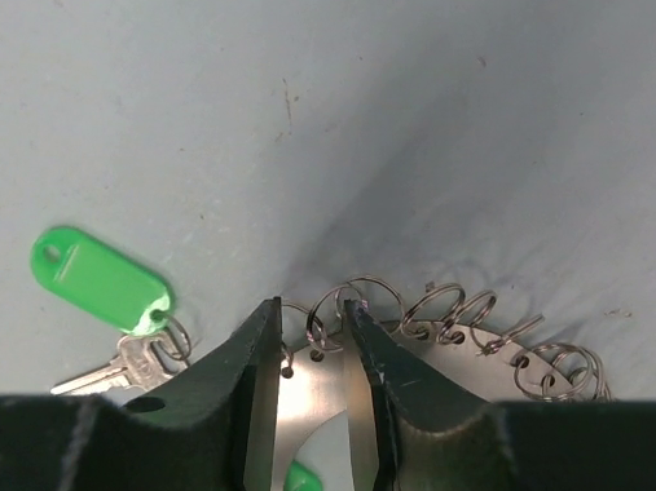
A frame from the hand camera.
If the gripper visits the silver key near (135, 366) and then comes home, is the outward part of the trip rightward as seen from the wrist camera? no
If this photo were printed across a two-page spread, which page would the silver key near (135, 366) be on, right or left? left
